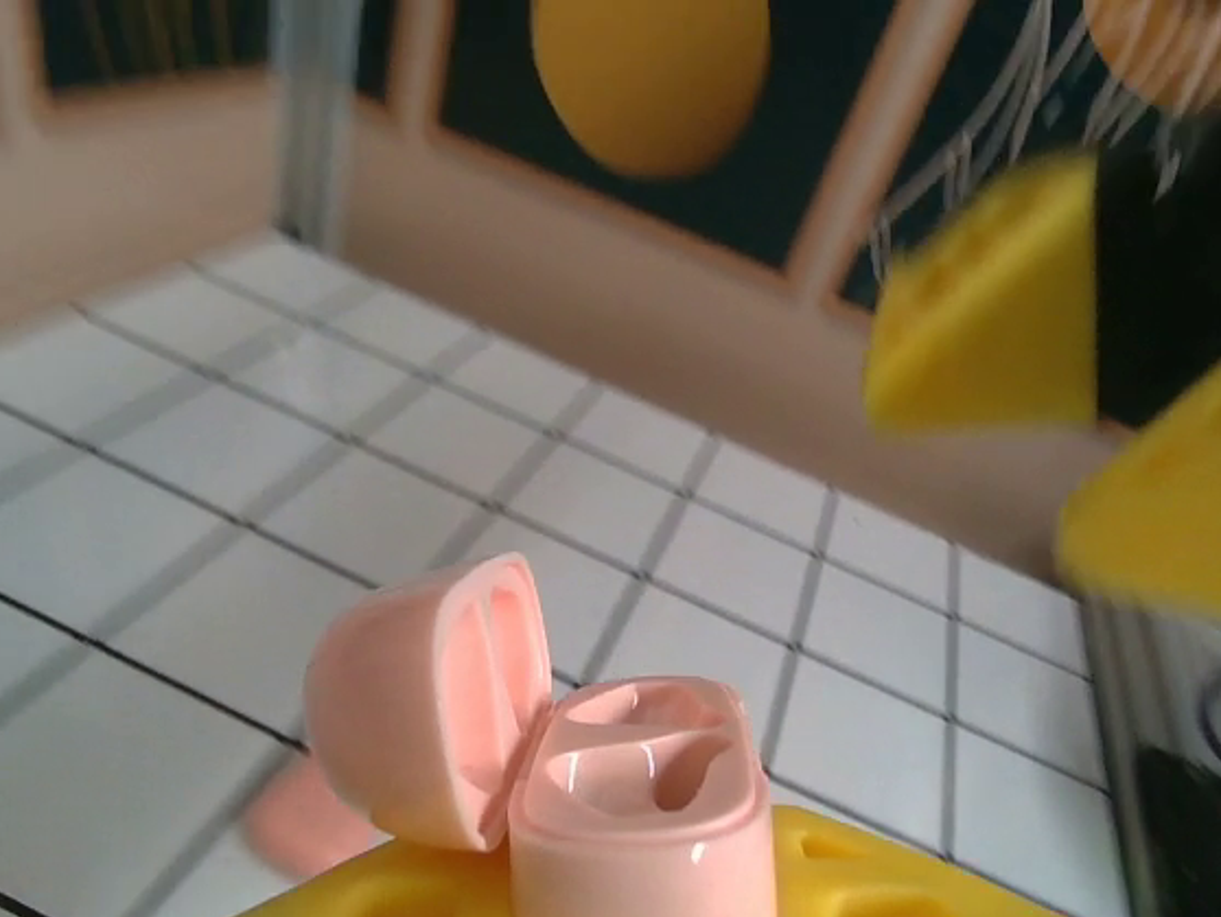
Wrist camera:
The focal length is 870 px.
Would you mind estimating how wide the lid seen at (432,677) is (mm)?
Answer:
22
Please tell me the depth of the salmon-pink charging case as seen from the camera. (Unit: mm)
Answer:
74
From where this photo was taken, how far away is the lid seen at (432,677) (mm)?
Answer:
66
